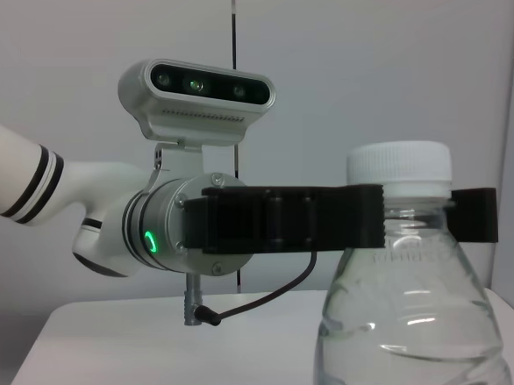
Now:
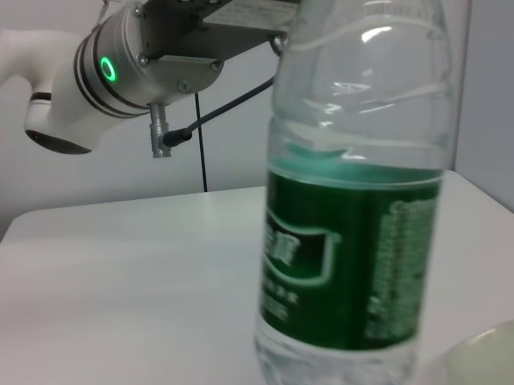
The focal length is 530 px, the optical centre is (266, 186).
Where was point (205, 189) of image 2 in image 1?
[239, 289]
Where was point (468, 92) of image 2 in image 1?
[506, 213]
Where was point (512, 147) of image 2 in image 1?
out of view
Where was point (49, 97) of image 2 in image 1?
[99, 226]
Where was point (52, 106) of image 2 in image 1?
[103, 234]
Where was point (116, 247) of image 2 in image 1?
[145, 352]
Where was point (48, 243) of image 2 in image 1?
[81, 342]
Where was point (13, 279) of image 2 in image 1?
[44, 380]
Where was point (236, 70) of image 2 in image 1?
[275, 179]
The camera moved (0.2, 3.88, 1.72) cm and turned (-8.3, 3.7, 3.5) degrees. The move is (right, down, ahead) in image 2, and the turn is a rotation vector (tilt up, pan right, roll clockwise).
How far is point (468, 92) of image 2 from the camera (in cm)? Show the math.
Match in image 1: (506, 213)
Lens distortion: small
Corrected for the turn = (506, 213) rotated by (8.3, -3.7, -3.5) degrees = (466, 123)
Shift in y = 123 - 92 = 31 px
Pixels from centre = 123 - 186 = -63 px
Depth = (focal length * move down - pixels from centre * move ahead) / shift = (530 * 3.88 - (-63) * 1.72) / 31 = (2056.4 - (-108.36)) / 31 = 2164.76 / 31 = 69.8 cm
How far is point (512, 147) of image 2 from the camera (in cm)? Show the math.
Match in image 1: out of view, so can't triangulate
Depth ≈ 63.5 cm
